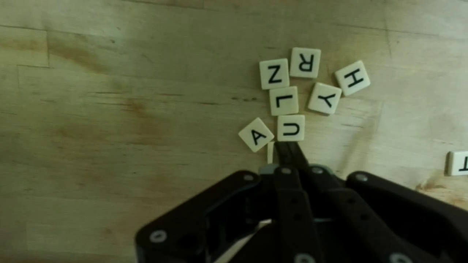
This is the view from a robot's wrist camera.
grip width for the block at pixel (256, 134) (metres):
0.019
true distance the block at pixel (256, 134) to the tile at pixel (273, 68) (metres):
0.047
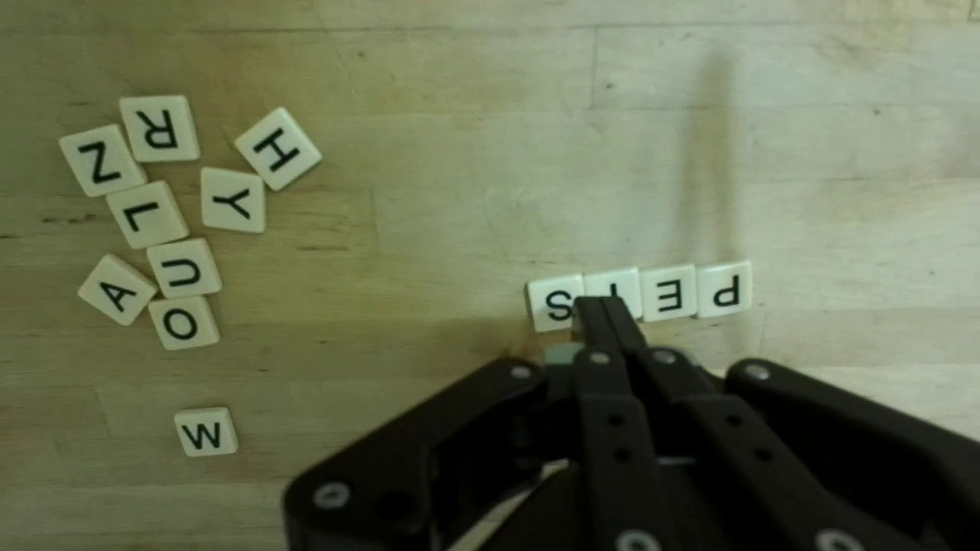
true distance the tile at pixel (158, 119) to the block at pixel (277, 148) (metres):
0.035
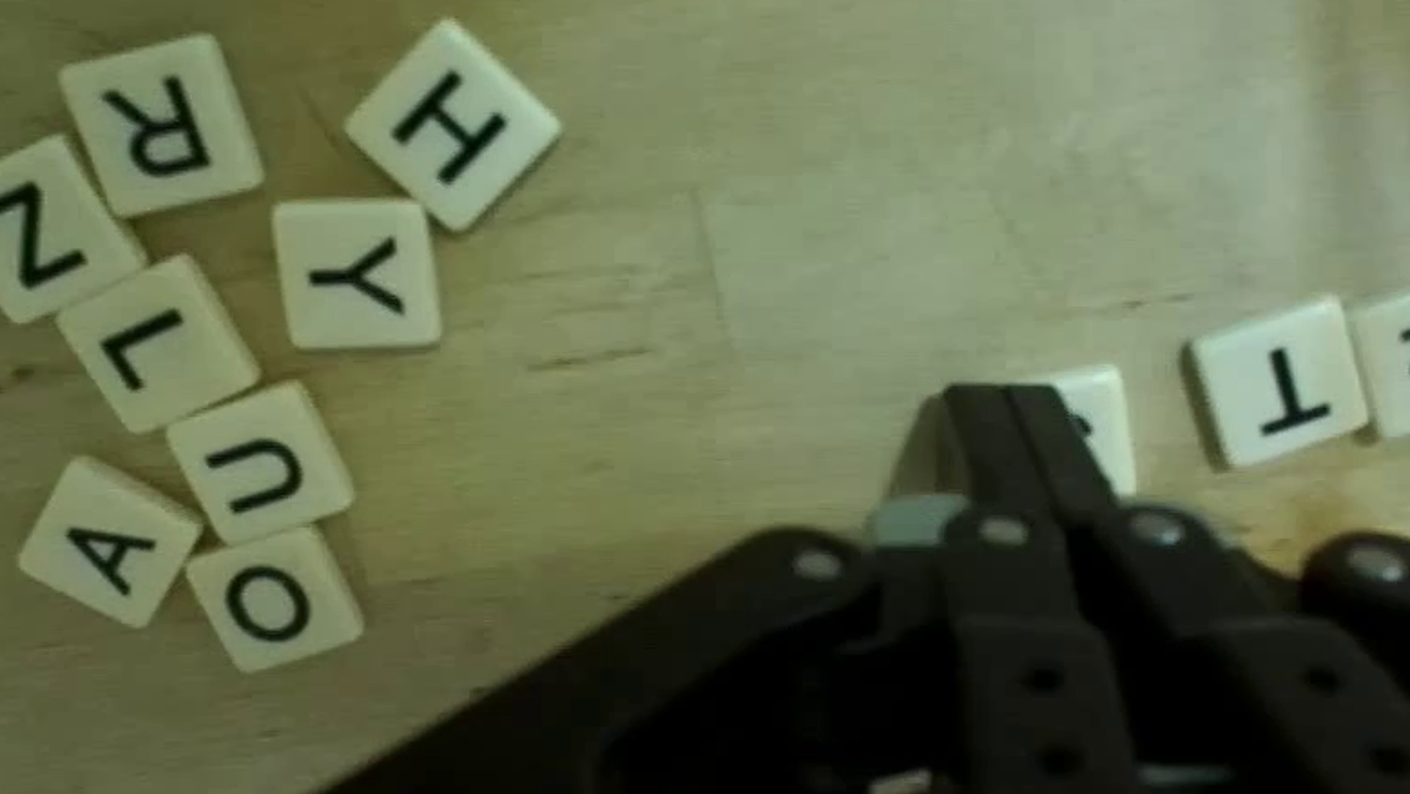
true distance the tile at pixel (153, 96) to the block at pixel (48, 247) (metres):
0.024
